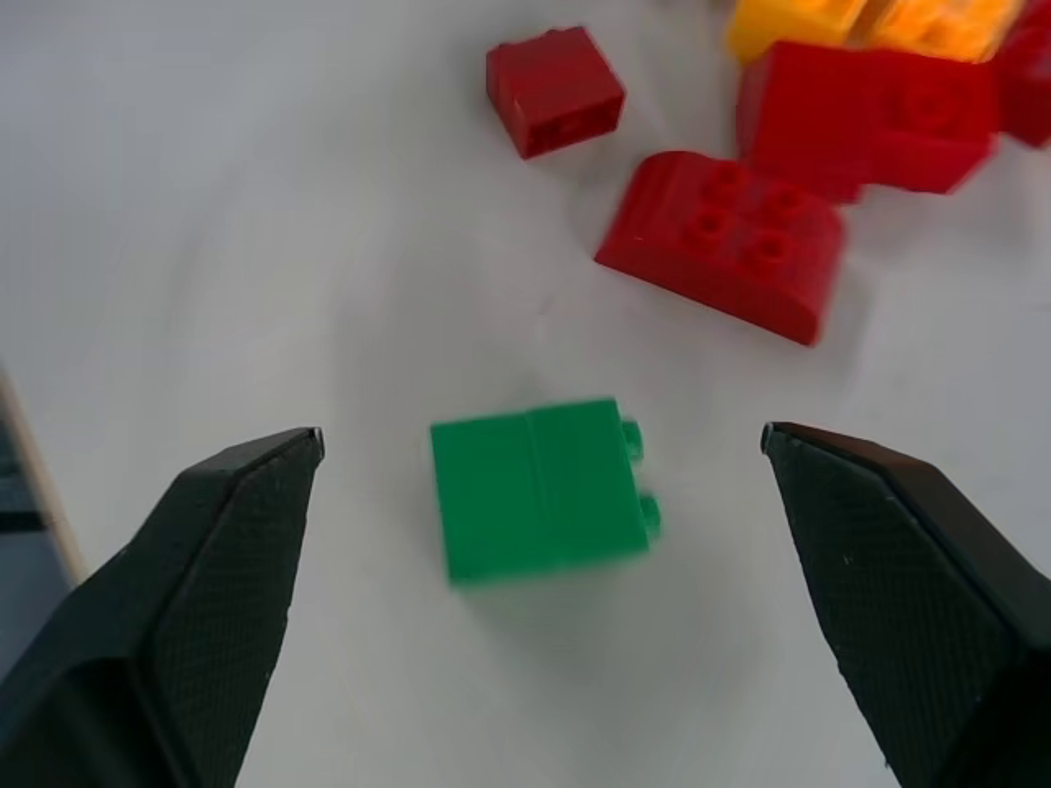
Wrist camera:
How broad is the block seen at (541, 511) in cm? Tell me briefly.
Somewhere near 3.7 cm.
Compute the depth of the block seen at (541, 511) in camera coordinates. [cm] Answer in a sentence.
The camera is 12.1 cm from the block seen at (541, 511).
